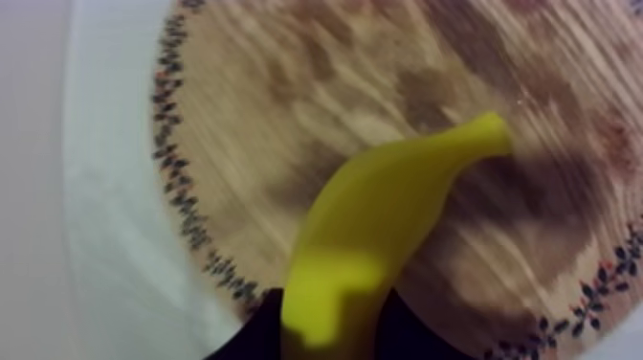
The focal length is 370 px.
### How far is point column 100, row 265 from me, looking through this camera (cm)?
33.7cm

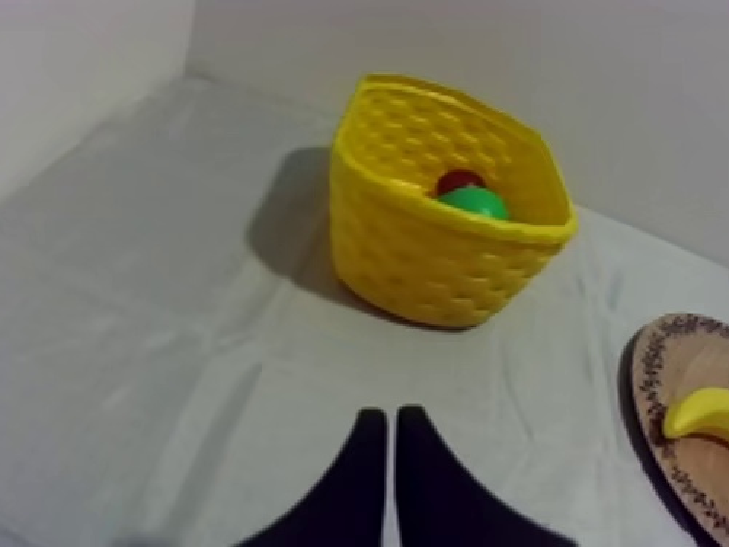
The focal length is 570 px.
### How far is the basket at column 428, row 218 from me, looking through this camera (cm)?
33.5cm

